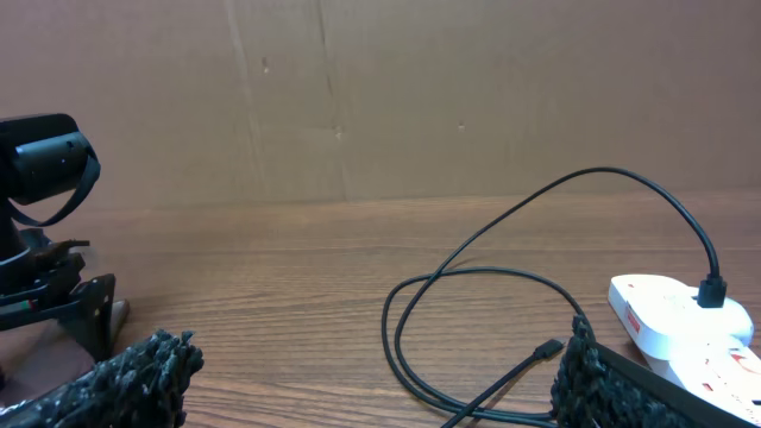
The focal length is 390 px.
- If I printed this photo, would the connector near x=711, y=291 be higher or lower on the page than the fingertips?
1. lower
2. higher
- 2
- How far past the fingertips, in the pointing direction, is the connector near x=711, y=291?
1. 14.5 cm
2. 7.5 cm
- 1
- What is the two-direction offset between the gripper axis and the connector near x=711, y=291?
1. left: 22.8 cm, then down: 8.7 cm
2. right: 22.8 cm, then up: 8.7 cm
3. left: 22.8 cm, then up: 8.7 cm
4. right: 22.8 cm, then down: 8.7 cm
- 4
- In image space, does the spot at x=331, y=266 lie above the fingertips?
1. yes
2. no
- 1
